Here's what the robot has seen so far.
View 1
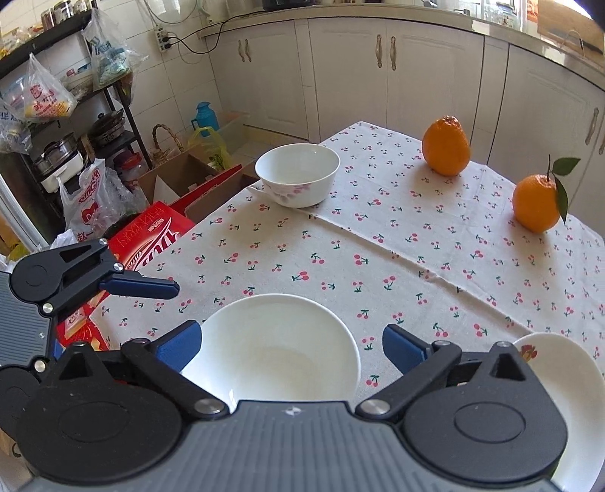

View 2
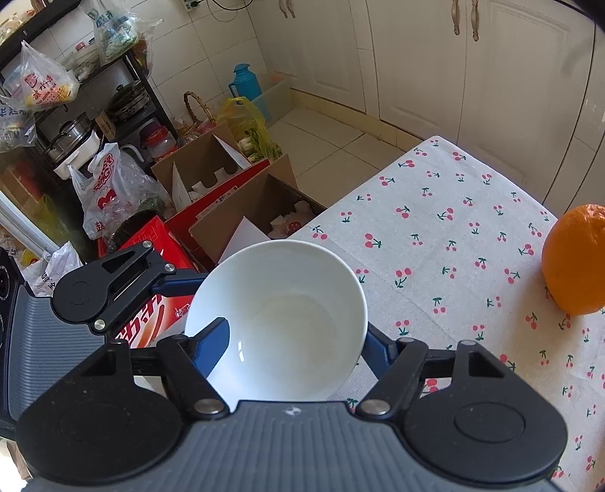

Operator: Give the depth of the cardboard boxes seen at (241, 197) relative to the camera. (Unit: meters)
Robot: Looks like 0.636 m.
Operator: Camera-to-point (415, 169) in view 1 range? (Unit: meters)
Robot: Somewhere near 0.403 m.
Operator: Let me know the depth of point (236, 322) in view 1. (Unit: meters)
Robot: It's 0.183 m away.
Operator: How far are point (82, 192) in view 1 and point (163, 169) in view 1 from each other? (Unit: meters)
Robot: It comes to 0.374 m.
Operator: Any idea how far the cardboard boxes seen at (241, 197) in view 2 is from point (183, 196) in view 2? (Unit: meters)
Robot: About 0.222 m, straight-line.
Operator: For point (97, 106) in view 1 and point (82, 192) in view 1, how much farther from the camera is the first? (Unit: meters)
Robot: By about 0.218 m.
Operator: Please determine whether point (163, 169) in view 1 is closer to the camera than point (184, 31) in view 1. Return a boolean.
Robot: True
